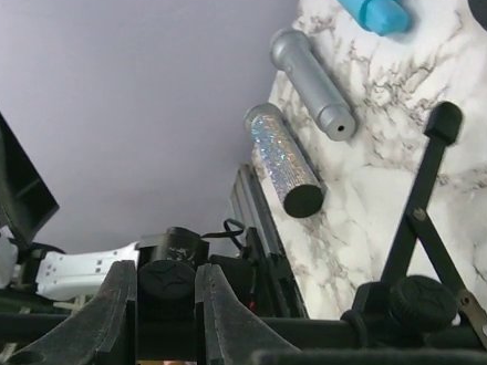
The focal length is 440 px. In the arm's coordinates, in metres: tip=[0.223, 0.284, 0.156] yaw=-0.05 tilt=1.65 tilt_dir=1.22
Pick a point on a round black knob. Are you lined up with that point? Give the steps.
Round black knob: pixel (424, 306)
Spot straight below the gripper: (174, 273)
Offset right in the image ≈ 0.009 m
Offset up in the image ≈ -0.005 m
Image right, in the arm's axes = (cos(yaw), sin(yaw)) = (cos(-0.05), sin(-0.05)) = (0.999, -0.050)
Image up, in the arm's axes = (-sin(yaw), cos(yaw)) = (0.050, 0.999)
Move = offset right × image right + offset up × image up = 0.009 × (0.999, -0.050) + (-0.005) × (0.050, 0.999) = (0.009, -0.005) m
Goal = tip + move = (0.223, 0.284) + (0.009, -0.005) = (0.232, 0.279) m
Length of the move = √(0.009² + (-0.005)²) = 0.010 m
Lined up (within 0.02 m)? 0.010 < 0.02, so yes
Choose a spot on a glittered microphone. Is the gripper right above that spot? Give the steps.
Glittered microphone: pixel (301, 191)
Spot straight below the gripper: (174, 273)
Offset right in the image ≈ -0.069 m, after correcting for the viewing angle (in raw pixels, the point is right of the landing spot)
Offset up in the image ≈ 0.233 m
Image right, in the arm's axes = (cos(yaw), sin(yaw)) = (cos(-0.05), sin(-0.05)) = (0.999, -0.050)
Image up, in the arm's axes = (-sin(yaw), cos(yaw)) = (0.050, 0.999)
Move = offset right × image right + offset up × image up = -0.069 × (0.999, -0.050) + 0.233 × (0.050, 0.999) = (-0.057, 0.236) m
Goal = tip + move = (0.223, 0.284) + (-0.057, 0.236) = (0.166, 0.520) m
Length of the move = √((-0.057)² + 0.236²) = 0.243 m
Lined up (within 0.02 m)? 0.243 ≥ 0.02, so no
